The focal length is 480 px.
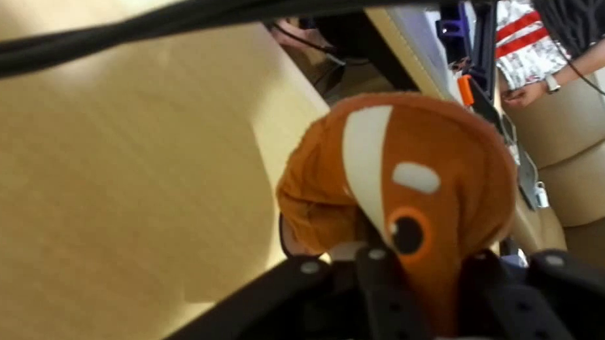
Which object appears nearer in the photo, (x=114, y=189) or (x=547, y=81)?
(x=114, y=189)

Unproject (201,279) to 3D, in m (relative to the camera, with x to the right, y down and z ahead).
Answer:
(-0.049, 0.054, 0.233)

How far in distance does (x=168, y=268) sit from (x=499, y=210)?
153 millimetres

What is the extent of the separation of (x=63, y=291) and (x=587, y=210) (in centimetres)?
198.5

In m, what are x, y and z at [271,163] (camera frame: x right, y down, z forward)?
(-0.019, -0.004, 0.298)

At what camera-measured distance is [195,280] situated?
9.05 inches

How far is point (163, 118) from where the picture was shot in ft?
0.79

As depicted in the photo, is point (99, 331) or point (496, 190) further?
point (99, 331)

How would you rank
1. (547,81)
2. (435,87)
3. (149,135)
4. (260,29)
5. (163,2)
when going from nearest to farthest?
(149,135) → (163,2) → (260,29) → (435,87) → (547,81)

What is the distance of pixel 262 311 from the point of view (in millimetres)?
101

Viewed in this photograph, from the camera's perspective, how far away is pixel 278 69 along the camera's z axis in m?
0.33

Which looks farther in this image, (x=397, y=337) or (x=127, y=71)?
(x=127, y=71)

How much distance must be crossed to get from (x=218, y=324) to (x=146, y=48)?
0.611 feet

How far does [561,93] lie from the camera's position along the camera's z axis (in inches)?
60.25

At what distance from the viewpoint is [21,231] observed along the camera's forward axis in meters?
0.18

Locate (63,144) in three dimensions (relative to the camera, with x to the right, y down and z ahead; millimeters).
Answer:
(-98, -10, 199)

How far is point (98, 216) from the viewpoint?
20.1 centimetres

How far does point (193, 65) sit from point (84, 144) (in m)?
0.09

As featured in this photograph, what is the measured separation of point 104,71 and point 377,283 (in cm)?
17.2

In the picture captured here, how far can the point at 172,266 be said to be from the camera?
0.22 metres

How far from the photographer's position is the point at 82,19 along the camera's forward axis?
22.2cm

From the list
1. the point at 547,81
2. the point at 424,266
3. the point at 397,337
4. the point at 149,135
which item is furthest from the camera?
the point at 547,81

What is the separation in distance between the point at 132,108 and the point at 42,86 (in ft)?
0.13
